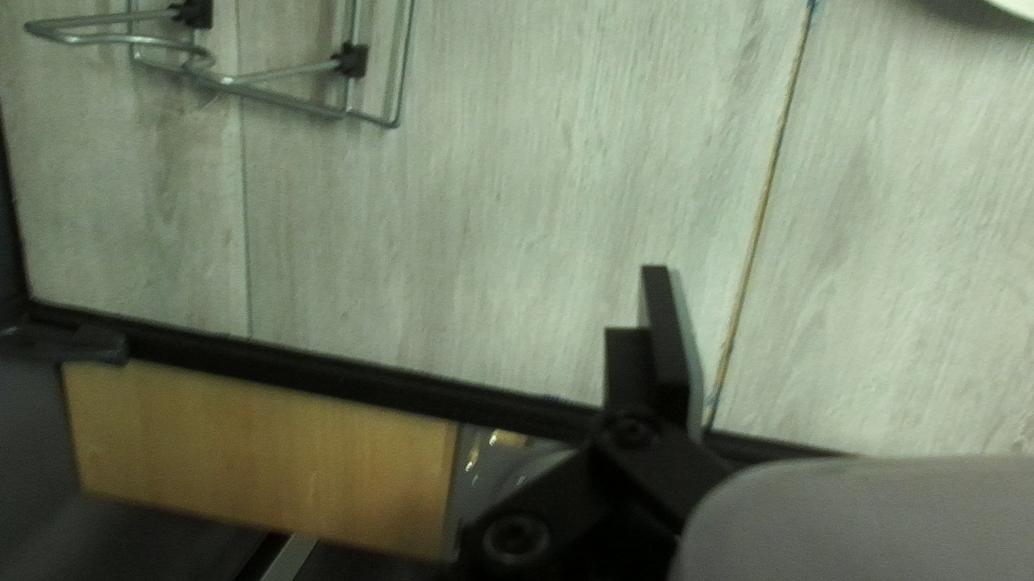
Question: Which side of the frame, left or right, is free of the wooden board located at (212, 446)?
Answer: right

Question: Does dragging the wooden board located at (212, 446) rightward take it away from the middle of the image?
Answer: no

